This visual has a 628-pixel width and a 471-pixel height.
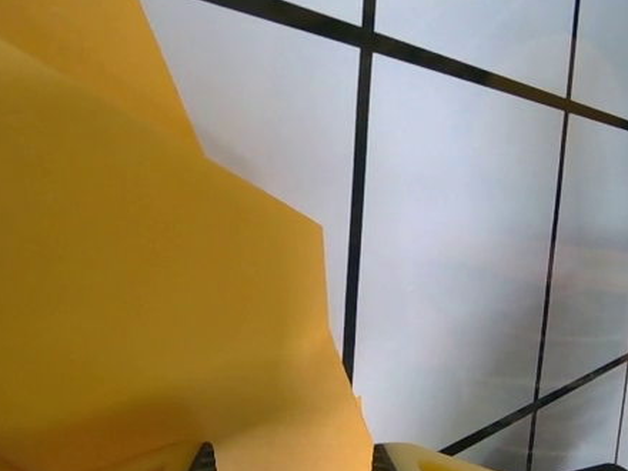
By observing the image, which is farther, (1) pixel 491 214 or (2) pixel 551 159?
(2) pixel 551 159

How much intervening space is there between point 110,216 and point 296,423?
0.171ft

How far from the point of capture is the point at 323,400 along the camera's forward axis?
0.106 m

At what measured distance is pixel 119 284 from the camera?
0.076 meters

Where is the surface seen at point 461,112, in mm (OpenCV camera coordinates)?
(36, -30, 142)

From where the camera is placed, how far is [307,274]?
10.0cm

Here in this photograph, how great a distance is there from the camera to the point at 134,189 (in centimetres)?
7.6

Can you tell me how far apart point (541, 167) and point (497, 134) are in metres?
0.030

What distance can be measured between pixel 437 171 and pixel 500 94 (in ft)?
0.115

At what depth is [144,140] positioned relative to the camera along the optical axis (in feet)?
0.249

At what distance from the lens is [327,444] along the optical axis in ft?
0.356

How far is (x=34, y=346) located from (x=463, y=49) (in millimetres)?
116

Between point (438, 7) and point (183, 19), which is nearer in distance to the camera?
point (183, 19)

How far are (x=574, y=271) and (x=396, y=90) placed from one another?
120mm

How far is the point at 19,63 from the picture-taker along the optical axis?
0.064 m

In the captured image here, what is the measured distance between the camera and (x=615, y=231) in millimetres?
231

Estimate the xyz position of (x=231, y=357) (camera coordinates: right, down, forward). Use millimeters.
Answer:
(-13, 20, 90)

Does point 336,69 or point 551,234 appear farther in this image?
point 551,234

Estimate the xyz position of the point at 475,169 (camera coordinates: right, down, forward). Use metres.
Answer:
(0.042, -0.017, 0.149)

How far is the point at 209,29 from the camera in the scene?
0.289 ft

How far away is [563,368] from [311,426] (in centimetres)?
13.8

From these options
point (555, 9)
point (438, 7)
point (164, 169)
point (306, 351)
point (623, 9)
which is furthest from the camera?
point (623, 9)

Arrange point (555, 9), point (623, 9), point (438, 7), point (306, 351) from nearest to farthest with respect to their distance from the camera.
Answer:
point (306, 351), point (438, 7), point (555, 9), point (623, 9)
